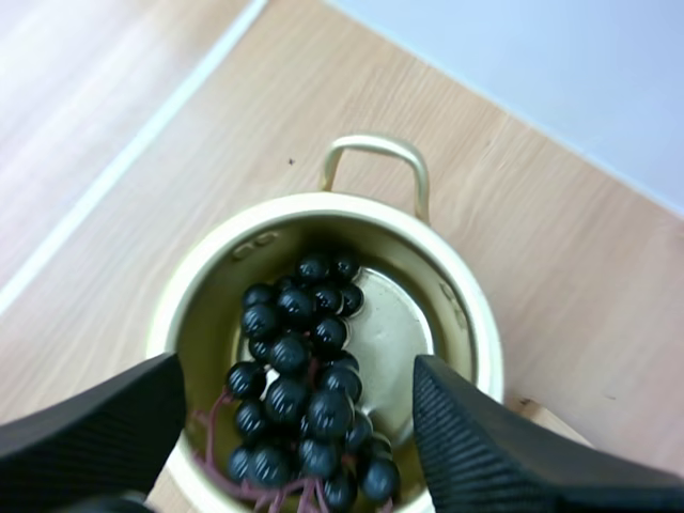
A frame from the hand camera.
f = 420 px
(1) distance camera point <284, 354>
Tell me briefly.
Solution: Approximately 19.0 cm.
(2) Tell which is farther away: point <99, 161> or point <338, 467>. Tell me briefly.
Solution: The farther one is point <99, 161>.
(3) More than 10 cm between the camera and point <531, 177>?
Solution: Yes
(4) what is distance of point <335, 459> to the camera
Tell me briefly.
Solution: Around 18.0 cm.
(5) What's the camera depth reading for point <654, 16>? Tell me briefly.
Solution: Maybe 27.6 cm.
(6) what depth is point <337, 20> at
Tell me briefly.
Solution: It's roughly 31.2 cm from the lens.
